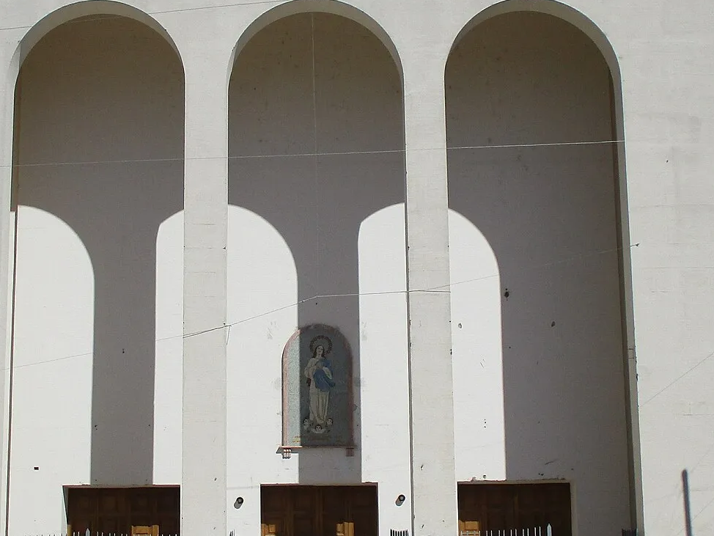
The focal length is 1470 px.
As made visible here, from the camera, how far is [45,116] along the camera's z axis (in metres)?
22.9

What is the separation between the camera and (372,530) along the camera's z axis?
22.0 m

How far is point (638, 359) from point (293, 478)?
538 cm

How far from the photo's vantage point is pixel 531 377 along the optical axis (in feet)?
72.7

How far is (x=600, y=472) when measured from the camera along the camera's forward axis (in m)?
21.9

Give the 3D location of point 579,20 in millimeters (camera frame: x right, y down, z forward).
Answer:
(3190, -3558, 21239)

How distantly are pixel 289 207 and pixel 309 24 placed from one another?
295cm

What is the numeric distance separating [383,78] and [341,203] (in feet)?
6.94

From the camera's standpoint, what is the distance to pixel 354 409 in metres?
22.0

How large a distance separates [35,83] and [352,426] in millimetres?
7315

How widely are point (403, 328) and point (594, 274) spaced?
3011mm

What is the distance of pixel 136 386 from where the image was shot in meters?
22.0

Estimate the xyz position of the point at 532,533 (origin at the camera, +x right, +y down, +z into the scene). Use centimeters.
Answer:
(257, 388, 2175)

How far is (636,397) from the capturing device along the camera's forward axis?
20001mm

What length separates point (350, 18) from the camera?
71.1 ft

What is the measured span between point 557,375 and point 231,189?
5708mm

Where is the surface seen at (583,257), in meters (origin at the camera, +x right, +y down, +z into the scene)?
(3.44, -0.17, 22.58)

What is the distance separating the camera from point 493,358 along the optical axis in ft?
72.8
